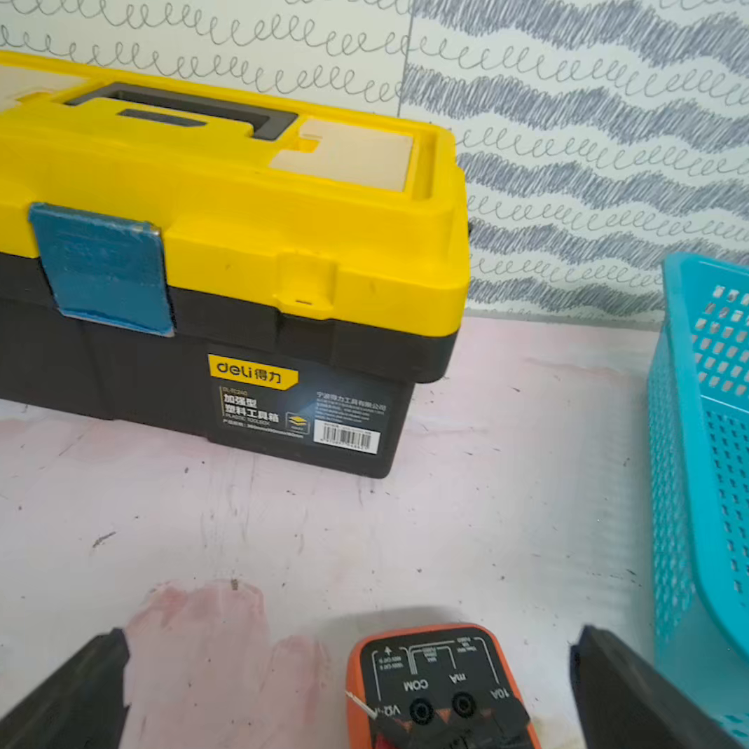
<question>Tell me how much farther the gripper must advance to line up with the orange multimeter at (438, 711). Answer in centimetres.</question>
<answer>~6.0cm</answer>
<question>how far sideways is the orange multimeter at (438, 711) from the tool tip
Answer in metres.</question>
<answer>0.037m to the right</answer>
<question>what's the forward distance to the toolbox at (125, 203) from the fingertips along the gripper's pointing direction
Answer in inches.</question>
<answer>~6.9in</answer>
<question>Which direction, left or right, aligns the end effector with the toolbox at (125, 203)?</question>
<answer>left</answer>
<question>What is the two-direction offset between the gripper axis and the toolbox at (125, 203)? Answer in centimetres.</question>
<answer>10.7cm to the left and 6.2cm up</answer>
